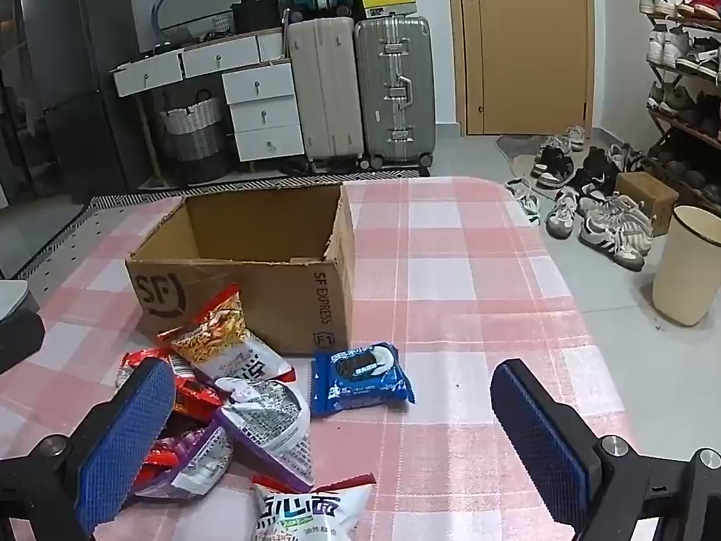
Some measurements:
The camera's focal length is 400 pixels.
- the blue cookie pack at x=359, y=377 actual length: 3 inches.
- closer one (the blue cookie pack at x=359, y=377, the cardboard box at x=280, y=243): The blue cookie pack.
